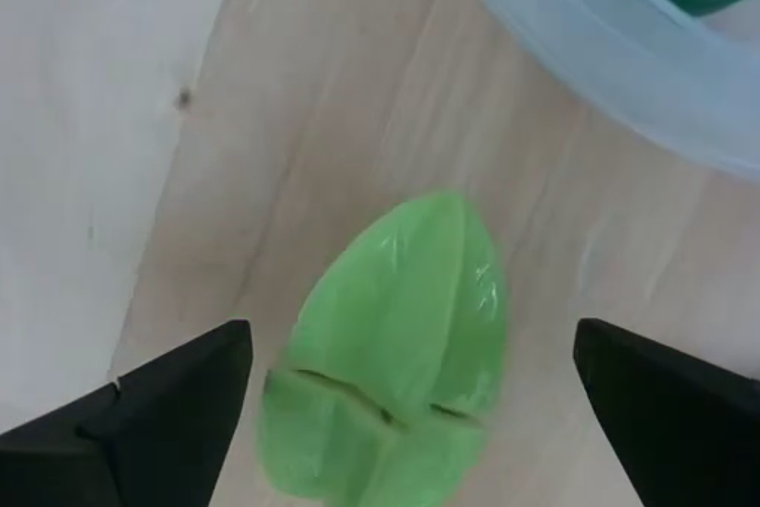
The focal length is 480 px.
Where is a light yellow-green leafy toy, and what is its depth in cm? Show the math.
Pixel: (380, 391)
Opposite edges: (301, 311), (492, 408)
Size in the image = sqrt((492 - 301)**2 + (408 - 311)**2) = 214 px
Actual size ~ 5.0 cm
Depth = focal length * actual size / size in the image = 480 * 5.0 / 214 = 11.2 cm
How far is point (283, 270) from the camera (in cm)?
12.8
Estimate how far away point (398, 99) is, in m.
0.123
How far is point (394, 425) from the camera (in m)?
0.104
